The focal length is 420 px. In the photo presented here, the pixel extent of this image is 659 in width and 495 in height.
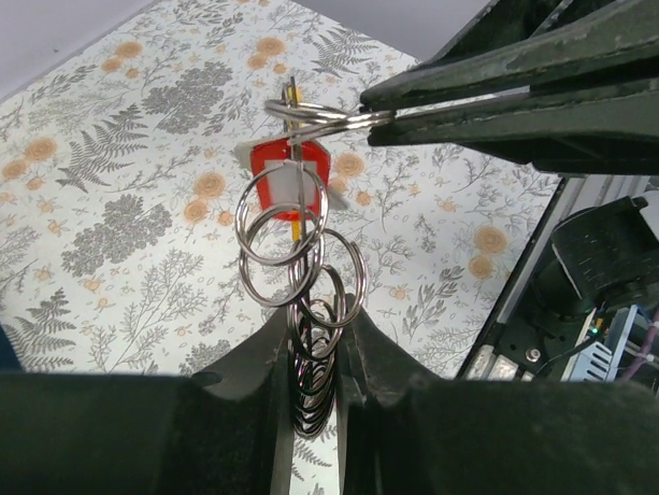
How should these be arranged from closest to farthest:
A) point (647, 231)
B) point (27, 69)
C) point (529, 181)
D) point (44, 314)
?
point (647, 231)
point (44, 314)
point (529, 181)
point (27, 69)

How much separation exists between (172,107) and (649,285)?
0.603m

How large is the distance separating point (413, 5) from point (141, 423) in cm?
75.2

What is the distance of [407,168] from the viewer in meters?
0.559

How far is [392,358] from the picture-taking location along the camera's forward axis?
0.285 ft

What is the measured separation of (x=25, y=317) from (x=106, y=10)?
51.6 centimetres

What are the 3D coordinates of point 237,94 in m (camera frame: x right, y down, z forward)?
(-0.136, -0.225, 0.613)

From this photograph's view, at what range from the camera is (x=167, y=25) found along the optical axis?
2.243 ft

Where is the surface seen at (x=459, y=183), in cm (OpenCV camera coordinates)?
(17.1, -8.4, 55.1)

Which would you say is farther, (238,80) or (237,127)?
(238,80)

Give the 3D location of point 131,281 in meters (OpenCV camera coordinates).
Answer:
(-0.223, 0.038, 0.467)

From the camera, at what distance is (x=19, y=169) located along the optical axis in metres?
0.534

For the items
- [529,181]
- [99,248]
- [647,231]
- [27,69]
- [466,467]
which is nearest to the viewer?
[466,467]

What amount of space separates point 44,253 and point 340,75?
0.468 m

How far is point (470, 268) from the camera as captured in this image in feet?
1.616

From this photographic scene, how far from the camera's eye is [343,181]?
545mm

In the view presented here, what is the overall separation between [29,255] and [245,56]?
416mm

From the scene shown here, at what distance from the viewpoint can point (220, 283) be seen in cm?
47.1

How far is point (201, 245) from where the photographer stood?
49.2 centimetres

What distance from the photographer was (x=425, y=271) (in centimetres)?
48.8

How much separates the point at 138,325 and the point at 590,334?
0.496 metres

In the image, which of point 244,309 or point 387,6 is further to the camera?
point 387,6

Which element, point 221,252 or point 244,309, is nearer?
point 244,309
